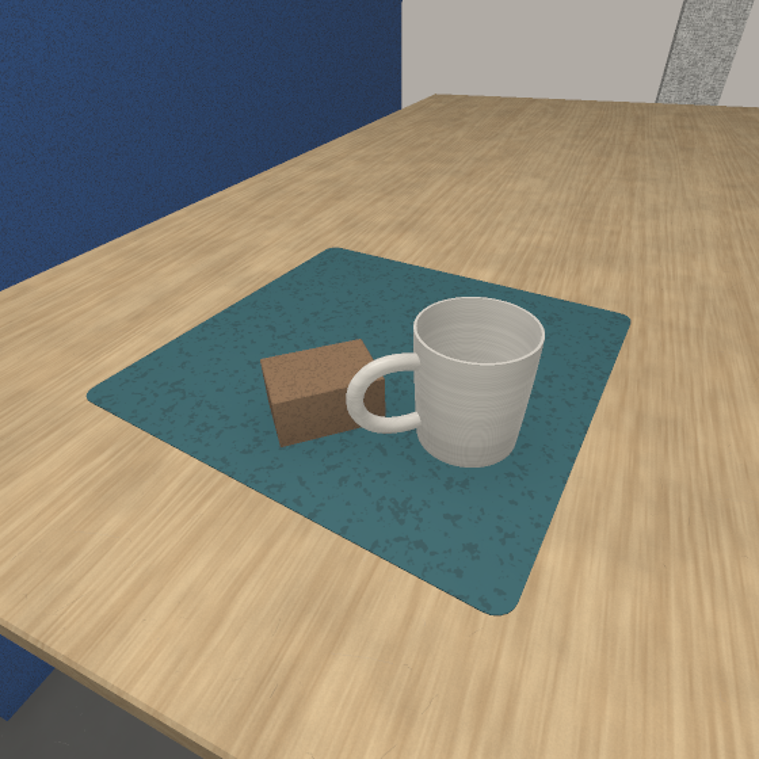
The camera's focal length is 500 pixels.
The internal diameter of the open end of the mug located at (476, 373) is 2.7 in.
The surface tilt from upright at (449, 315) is 1 degree.
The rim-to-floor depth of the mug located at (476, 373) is 3.0 in.
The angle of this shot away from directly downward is 53 degrees.
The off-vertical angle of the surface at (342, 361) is 90 degrees.
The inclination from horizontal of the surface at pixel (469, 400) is 88 degrees.
